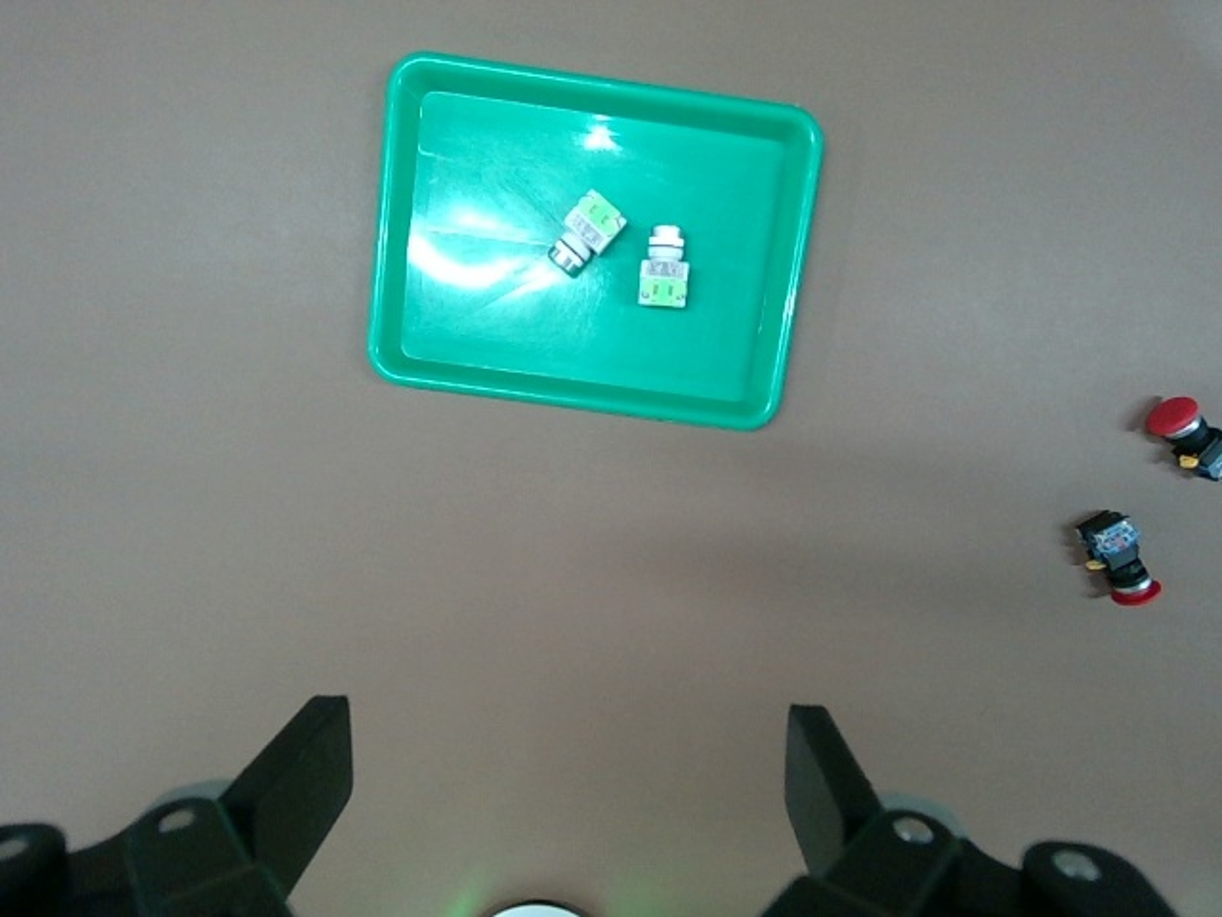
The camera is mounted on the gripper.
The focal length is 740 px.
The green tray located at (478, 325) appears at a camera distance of 24.3in.
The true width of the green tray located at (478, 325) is 13.4in.
